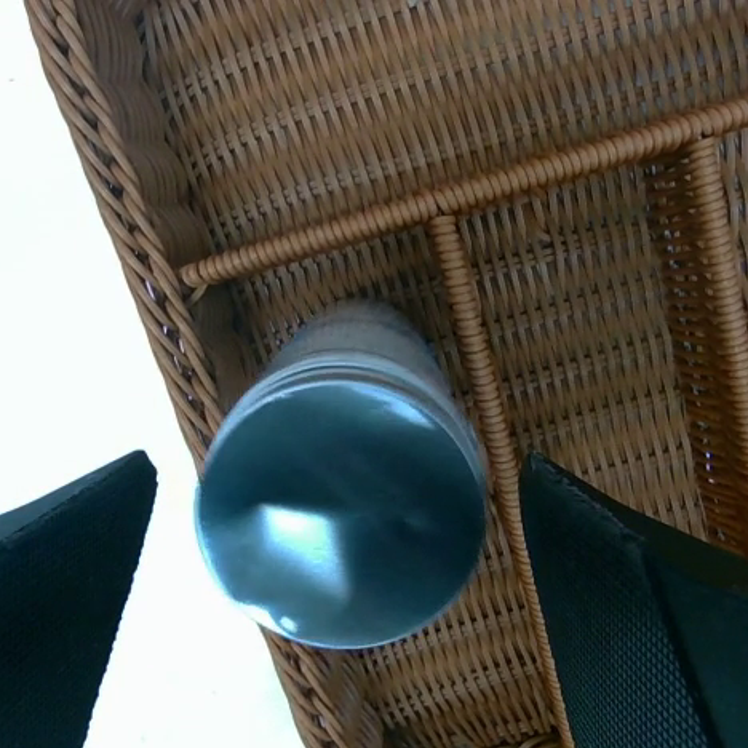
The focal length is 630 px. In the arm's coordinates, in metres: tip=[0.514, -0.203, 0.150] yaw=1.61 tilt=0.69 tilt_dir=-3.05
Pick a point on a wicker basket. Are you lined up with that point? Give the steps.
Wicker basket: at (608, 198)
Where the gripper would land if lowered straight down: (332, 459)
Offset right in the picture ≈ 0.098 m
Offset up in the picture ≈ 0.072 m
Picture right, in the arm's axes = (cos(yaw), sin(yaw)) = (cos(1.61), sin(1.61)) = (-0.039, 0.999)
Picture up, in the arm's axes = (-sin(yaw), cos(yaw)) = (-0.999, -0.039)
Move = offset right * picture right + offset up * picture up = 0.098 * (-0.039, 0.999) + 0.072 * (-0.999, -0.039) = (-0.076, 0.095) m
Target = tip + move = (0.514, -0.203) + (-0.076, 0.095) = (0.438, -0.108) m
Length of the move = sqrt((-0.076)^2 + 0.095^2) = 0.122 m
Lined up (within 0.02 m)? 0.122 >= 0.02, so no
